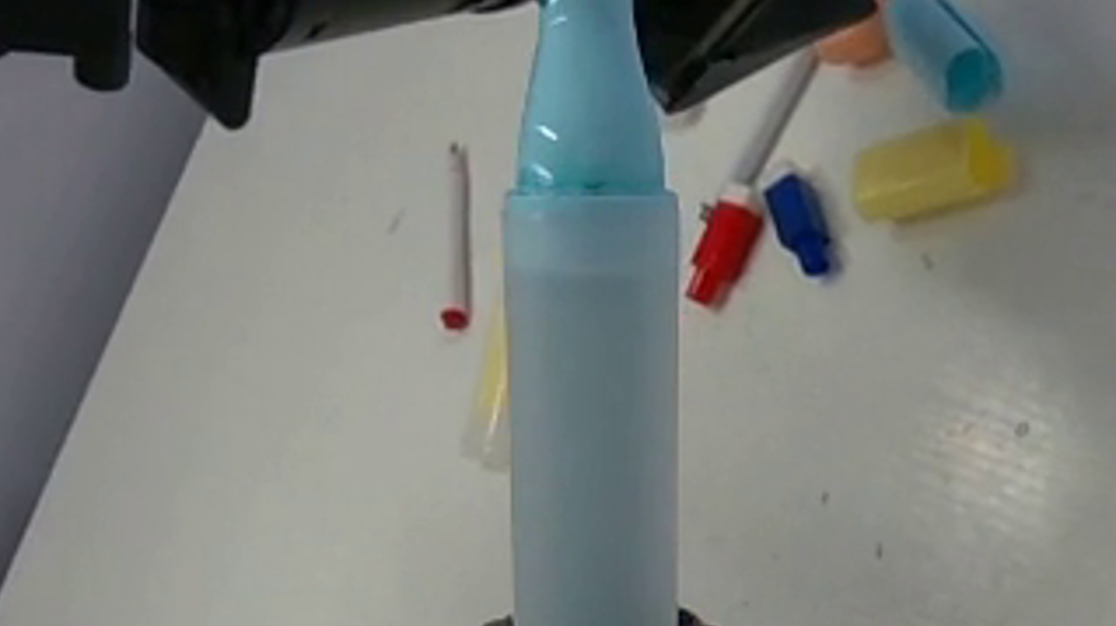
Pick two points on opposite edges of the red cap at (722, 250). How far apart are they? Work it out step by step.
Real size: about 4.0 cm
Edge pixels: (697, 302), (751, 192)
Size in pixels = sqrt((751 - 697)^2 + (302 - 192)^2) = 123 px
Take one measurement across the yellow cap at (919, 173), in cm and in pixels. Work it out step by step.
Real size: about 4.5 cm
Edge pixels: (856, 193), (1010, 147)
Size in pixels = sqrt((1010 - 856)^2 + (193 - 147)^2) = 161 px
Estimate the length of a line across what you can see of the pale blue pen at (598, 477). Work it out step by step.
Real size: about 1.4 cm
Edge pixels: (512, 477), (676, 477)
Size in pixels = 676 - 512 = 164 px
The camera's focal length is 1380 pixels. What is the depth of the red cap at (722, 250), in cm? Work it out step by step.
Depth = focal length * real size / size in pixels = 1380 * 4.0 / 123 = 44.9 cm
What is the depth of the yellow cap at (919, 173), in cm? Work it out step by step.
Depth = focal length * real size / size in pixels = 1380 * 4.5 / 161 = 38.6 cm
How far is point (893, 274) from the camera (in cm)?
41.2
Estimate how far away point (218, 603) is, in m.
0.615
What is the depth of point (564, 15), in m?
0.107
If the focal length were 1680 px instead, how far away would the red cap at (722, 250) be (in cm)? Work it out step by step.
Depth = focal length * real size / size in pixels = 1680 * 4.0 / 123 = 54.6 cm
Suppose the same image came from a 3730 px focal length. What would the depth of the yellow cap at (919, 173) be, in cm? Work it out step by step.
Depth = focal length * real size / size in pixels = 3730 * 4.5 / 161 = 104.3 cm
